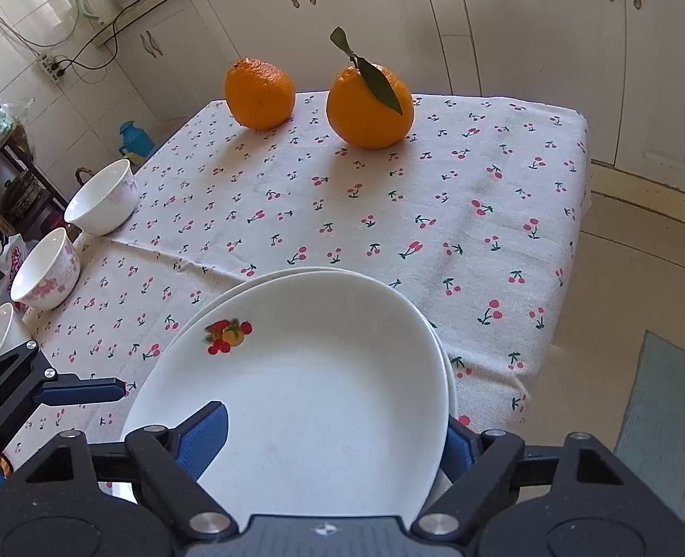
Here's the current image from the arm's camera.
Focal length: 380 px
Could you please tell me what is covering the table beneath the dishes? A cherry-patterned tablecloth
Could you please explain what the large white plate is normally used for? It is normally used for serving or holding food.
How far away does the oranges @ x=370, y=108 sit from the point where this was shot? 30.6cm
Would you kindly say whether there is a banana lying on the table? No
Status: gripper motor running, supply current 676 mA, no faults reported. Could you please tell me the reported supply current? 676 mA
